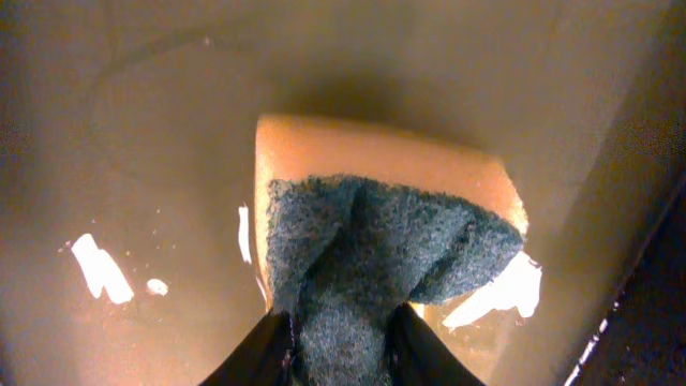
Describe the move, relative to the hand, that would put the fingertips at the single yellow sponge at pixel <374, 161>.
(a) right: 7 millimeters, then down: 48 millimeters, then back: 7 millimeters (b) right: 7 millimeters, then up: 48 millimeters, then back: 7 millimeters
b
